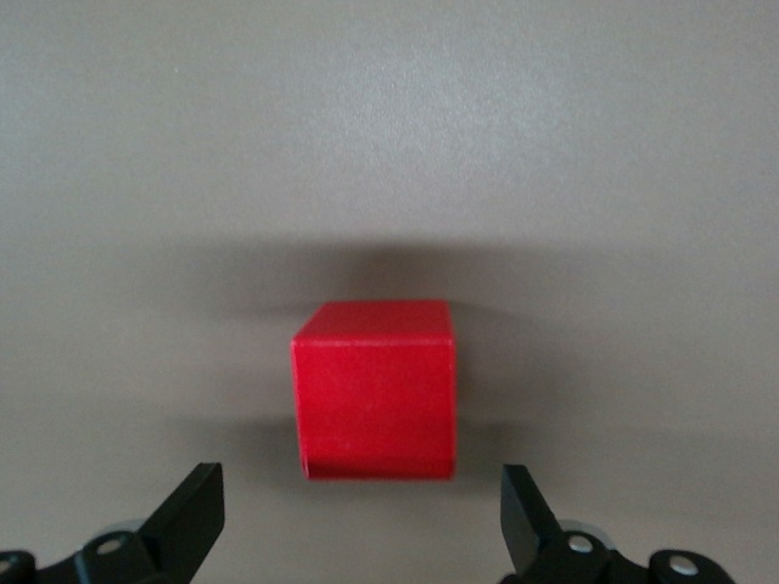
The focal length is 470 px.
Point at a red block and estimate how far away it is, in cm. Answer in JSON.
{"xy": [371, 361], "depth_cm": 14.1}
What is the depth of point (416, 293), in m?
0.185
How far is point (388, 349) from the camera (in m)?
0.140
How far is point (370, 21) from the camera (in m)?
0.164
